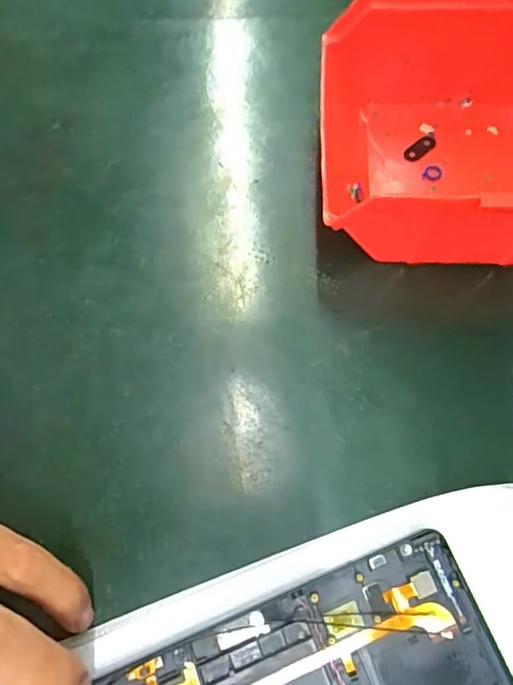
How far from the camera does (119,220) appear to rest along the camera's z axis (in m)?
0.271

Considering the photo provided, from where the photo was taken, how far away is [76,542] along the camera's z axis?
0.707ft

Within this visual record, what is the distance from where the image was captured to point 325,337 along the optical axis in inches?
9.91

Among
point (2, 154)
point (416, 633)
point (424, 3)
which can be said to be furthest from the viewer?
point (2, 154)

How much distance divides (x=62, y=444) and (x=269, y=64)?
10.15 inches

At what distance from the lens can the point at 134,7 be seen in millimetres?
325

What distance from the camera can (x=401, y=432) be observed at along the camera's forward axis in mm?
234

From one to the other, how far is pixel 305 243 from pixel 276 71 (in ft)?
0.405

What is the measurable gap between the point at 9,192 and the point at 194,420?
168 mm

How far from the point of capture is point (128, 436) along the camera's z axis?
230 millimetres

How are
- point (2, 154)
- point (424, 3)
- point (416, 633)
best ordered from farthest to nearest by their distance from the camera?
point (2, 154)
point (424, 3)
point (416, 633)

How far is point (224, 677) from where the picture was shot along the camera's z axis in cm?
19.5

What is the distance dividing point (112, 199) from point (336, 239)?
127mm

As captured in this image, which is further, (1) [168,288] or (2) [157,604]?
(1) [168,288]

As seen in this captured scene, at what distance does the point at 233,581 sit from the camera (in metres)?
0.208

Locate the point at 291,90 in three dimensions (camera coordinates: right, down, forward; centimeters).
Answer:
(2.2, -15.5, 30.2)

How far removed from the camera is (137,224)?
27.1 cm

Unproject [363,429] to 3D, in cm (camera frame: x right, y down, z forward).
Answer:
(5.2, 4.2, 23.5)

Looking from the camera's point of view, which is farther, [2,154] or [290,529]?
[2,154]

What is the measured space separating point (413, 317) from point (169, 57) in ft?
0.731

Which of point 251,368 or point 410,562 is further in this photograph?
point 251,368

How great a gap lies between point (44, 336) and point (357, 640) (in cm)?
20.1

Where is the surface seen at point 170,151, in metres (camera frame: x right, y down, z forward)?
(-0.050, -0.112, 0.288)
